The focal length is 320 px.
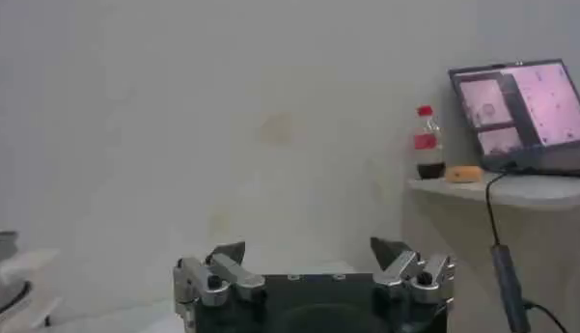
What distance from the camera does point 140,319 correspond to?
1.929ft

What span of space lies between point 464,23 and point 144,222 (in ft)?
3.023

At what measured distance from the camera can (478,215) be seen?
82.0cm

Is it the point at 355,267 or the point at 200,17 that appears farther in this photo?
the point at 355,267

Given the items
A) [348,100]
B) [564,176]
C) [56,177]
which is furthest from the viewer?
[348,100]

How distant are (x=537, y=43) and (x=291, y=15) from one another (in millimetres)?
701

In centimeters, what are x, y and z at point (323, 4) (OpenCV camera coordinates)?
(7.9, -37.6, 73.1)

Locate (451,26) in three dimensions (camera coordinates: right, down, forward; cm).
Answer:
(41.7, -36.1, 80.4)

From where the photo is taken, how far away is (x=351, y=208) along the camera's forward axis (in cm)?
76.0

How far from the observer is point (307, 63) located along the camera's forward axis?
728 mm

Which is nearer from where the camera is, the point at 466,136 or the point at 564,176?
the point at 564,176

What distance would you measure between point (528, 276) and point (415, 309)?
3.229ft

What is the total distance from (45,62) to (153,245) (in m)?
0.417

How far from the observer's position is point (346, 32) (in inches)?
29.36

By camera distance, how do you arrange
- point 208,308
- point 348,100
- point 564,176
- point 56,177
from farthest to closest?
1. point 348,100
2. point 56,177
3. point 564,176
4. point 208,308

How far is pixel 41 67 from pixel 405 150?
2.636 ft

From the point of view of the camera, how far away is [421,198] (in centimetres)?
79.5

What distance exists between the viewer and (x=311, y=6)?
0.725m

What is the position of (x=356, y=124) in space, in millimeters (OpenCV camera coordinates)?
(160, -99, 757)

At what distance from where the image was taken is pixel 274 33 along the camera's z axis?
70.9 cm

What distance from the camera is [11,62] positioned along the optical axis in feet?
1.944

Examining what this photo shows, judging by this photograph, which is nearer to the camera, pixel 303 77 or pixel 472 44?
pixel 303 77

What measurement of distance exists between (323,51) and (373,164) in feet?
0.963
